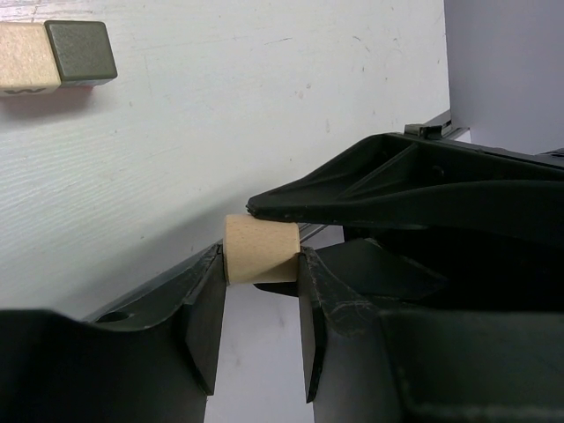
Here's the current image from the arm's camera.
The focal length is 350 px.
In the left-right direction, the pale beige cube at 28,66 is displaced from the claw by 0.116m to the left.
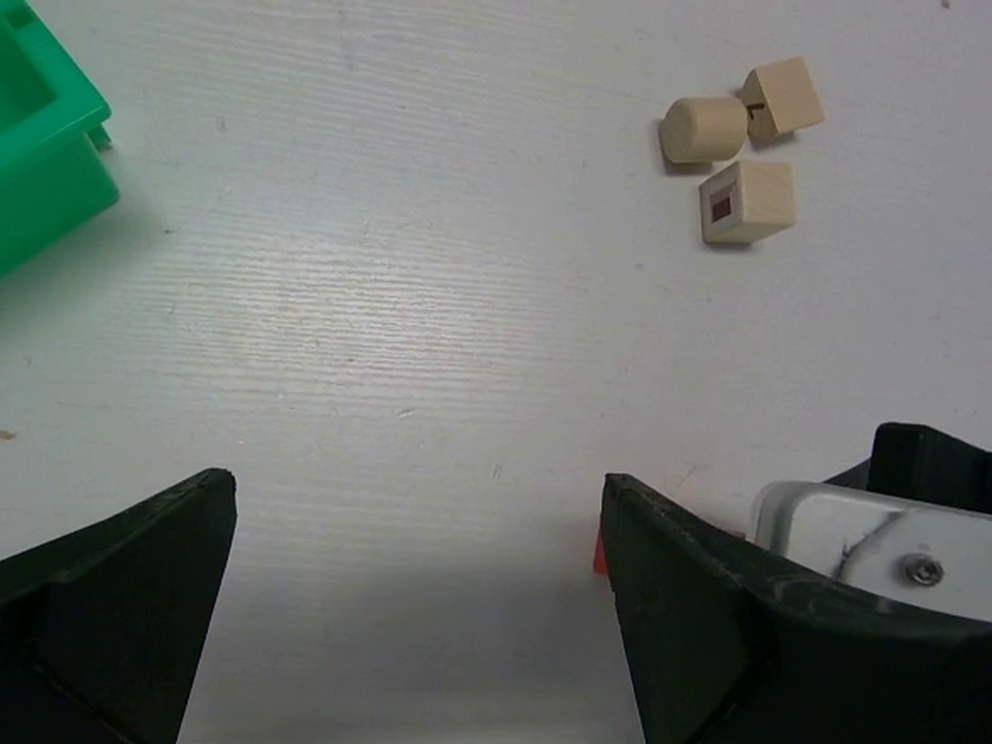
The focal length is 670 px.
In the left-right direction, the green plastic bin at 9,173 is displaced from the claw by 0.119m to the left.
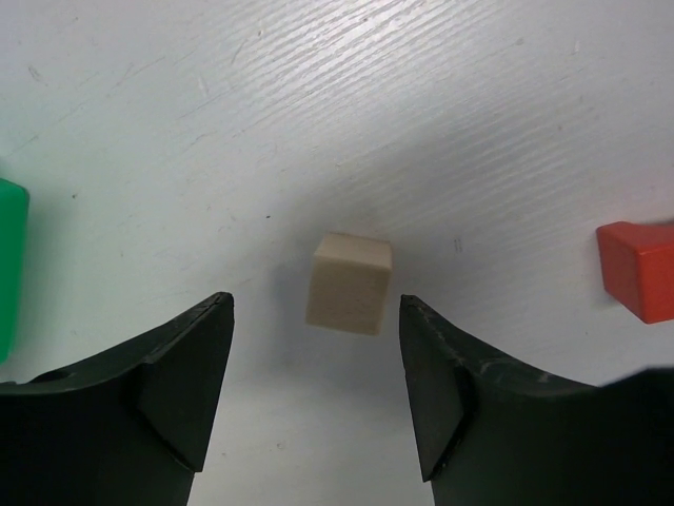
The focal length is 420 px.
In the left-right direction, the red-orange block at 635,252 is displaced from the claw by 0.110m to the right.
